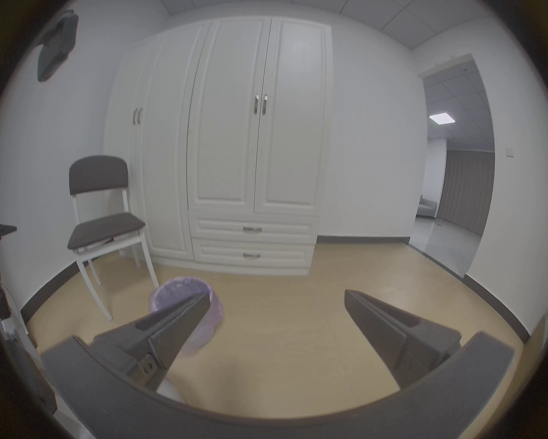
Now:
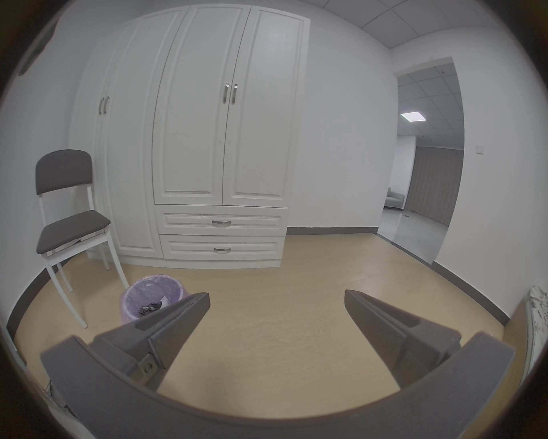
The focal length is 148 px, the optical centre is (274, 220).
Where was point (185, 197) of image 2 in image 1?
[218, 203]
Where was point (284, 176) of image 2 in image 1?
[315, 184]
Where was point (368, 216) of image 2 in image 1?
[399, 225]
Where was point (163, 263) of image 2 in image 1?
[194, 266]
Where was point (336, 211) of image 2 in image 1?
[366, 220]
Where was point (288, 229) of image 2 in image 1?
[319, 237]
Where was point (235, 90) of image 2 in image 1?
[265, 101]
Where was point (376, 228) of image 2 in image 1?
[408, 238]
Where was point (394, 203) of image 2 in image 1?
[426, 211]
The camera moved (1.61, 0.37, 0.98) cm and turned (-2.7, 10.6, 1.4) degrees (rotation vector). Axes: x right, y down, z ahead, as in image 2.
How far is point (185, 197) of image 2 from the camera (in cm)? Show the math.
Same point in image 1: (218, 203)
Lens distortion: too large to triangulate
Depth ~ 73.2 cm
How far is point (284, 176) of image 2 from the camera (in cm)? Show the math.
Same point in image 1: (315, 184)
Lens distortion: small
Corrected for the turn = (315, 184) rotated by (2.7, -10.6, -1.4) degrees = (286, 177)
Parallax in x = 286 - 284 = 2 px, too small to triangulate
Depth ~ 82.8 cm
